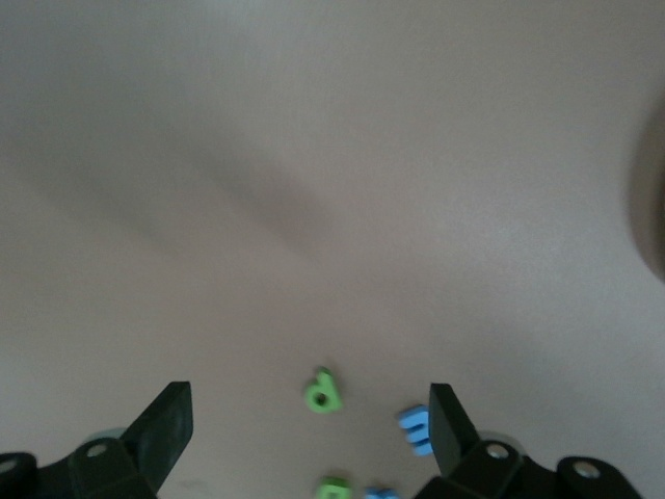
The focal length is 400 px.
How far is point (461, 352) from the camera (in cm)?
30.2
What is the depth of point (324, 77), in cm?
25.9
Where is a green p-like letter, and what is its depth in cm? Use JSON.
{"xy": [322, 395], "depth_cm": 31.5}
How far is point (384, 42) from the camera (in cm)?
25.2
